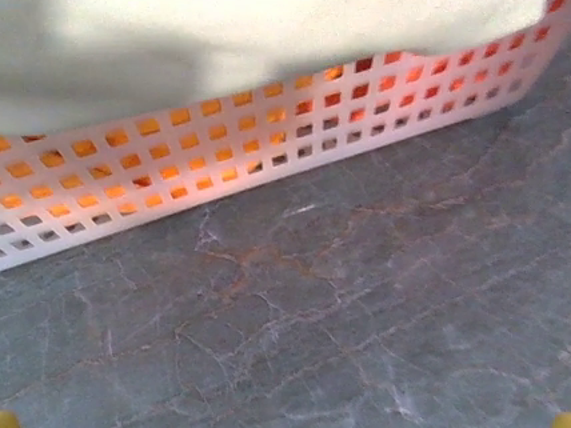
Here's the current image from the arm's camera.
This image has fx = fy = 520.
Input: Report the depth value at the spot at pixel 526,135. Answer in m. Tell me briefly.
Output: The depth of the spot at pixel 526,135 is 0.231 m.
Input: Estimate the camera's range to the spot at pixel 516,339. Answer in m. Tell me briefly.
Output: The camera is separated from the spot at pixel 516,339 by 0.169 m.
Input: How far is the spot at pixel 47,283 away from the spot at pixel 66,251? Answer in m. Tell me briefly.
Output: Going straight from the spot at pixel 47,283 to the spot at pixel 66,251 covers 0.016 m.
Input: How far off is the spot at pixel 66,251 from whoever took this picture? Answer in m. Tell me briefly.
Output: The camera is separated from the spot at pixel 66,251 by 0.221 m.
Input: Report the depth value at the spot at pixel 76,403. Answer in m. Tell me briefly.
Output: The camera is separated from the spot at pixel 76,403 by 0.174 m.
